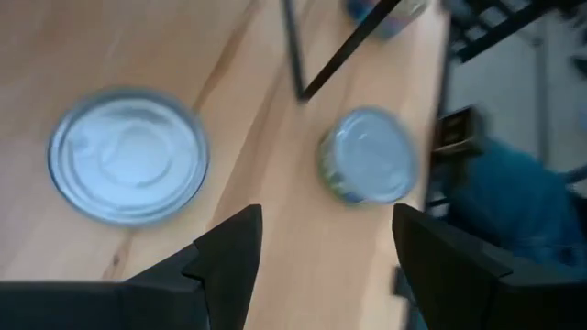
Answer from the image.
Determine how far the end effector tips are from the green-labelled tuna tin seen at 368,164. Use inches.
Around 6.1 in to the green-labelled tuna tin seen at 368,164.

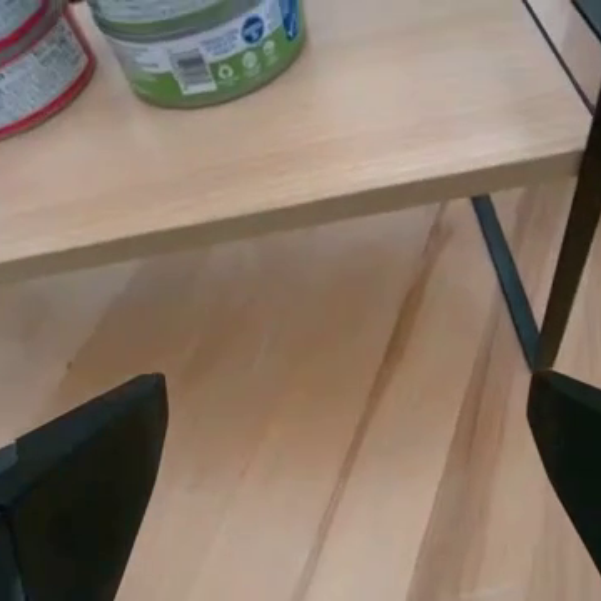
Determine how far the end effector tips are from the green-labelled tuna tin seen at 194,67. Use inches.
Around 6.3 in to the green-labelled tuna tin seen at 194,67.

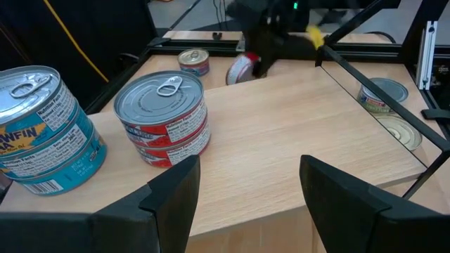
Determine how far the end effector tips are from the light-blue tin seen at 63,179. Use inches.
Around 7.9 in to the light-blue tin seen at 63,179.

